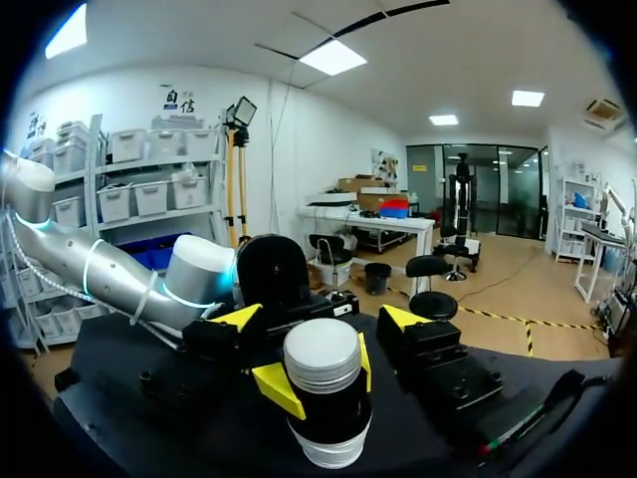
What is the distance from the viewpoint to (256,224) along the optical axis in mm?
2281

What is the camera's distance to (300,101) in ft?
8.04

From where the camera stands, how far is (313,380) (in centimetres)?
7.2

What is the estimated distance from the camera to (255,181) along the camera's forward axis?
2200mm

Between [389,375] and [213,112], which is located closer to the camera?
[389,375]

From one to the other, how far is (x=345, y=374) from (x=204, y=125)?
236.7cm

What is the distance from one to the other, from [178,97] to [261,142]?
3.763 ft

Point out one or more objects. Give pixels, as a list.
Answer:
- white cap [320, 351]

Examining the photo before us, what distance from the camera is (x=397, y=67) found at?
181.8 centimetres

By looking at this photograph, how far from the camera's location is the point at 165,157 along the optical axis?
47.19 inches

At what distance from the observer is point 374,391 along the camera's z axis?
0.763ft

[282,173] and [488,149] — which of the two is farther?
[488,149]

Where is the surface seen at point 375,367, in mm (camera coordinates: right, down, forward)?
(83, 210, 281)

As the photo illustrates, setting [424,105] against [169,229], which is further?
[424,105]

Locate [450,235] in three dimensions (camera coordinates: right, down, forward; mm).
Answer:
(1548, -18, 2239)

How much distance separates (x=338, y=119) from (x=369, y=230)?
1.86 metres

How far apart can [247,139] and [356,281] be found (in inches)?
72.00

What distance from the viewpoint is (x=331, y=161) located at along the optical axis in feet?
9.90
